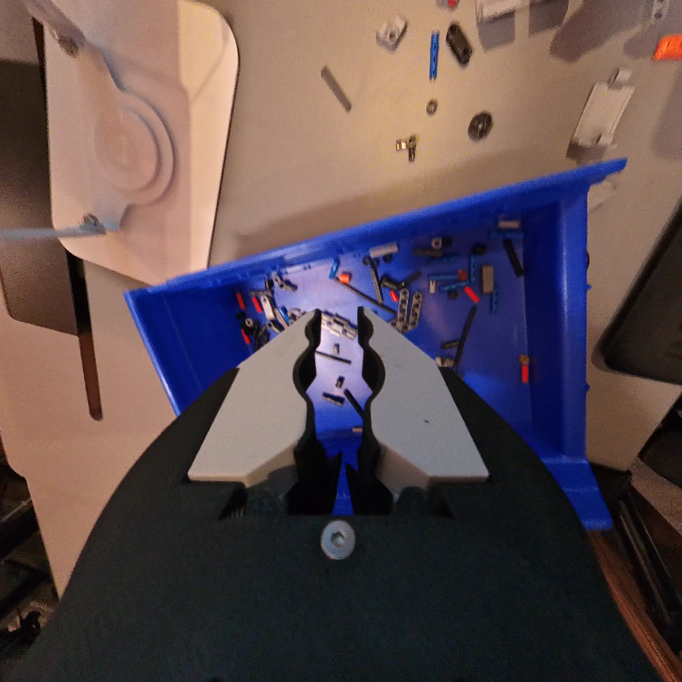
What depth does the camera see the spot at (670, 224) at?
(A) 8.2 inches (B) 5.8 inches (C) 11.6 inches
A
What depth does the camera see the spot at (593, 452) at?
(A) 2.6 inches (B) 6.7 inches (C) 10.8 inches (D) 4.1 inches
C
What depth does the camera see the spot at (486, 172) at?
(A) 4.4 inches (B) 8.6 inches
B
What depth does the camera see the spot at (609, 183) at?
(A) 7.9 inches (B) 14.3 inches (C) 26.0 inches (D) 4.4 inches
A
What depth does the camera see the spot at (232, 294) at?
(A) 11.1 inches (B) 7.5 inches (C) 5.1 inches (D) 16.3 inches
A
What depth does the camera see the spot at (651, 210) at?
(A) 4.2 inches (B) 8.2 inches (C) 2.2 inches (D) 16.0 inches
B
